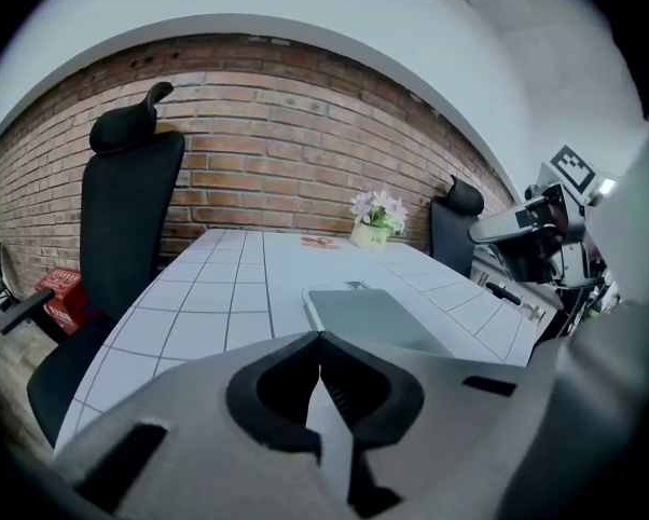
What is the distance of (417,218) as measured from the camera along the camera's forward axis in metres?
0.78

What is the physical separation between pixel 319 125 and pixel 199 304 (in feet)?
2.01

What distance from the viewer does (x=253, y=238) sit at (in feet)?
1.42

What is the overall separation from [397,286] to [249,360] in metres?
0.32

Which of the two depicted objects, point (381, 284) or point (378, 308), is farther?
point (381, 284)

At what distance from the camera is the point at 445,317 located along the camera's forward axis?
0.808 feet

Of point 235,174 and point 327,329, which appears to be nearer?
point 327,329

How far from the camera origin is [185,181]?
0.39 metres

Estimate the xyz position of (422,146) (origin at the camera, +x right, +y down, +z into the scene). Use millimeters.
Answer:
(475, -537, 613)

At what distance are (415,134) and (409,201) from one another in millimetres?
322

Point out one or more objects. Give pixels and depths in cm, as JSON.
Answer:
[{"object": "notebook", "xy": [371, 316], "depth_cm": 21.9}]

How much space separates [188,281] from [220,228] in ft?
1.14

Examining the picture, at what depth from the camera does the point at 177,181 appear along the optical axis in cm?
37.6

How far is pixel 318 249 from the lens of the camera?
0.45 metres

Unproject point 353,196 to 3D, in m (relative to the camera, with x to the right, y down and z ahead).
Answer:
(0.115, -0.250, 0.612)

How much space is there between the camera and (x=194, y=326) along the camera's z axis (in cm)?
14.7

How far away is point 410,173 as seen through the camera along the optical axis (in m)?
0.65

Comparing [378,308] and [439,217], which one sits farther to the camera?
[439,217]
